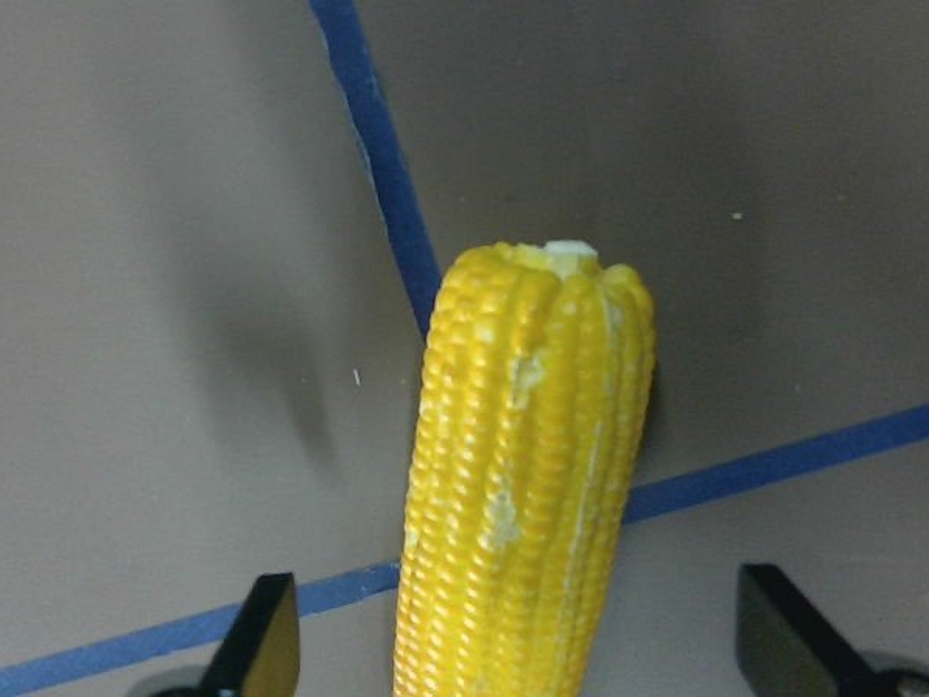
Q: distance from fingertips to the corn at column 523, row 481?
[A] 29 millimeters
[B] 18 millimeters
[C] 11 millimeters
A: [A]
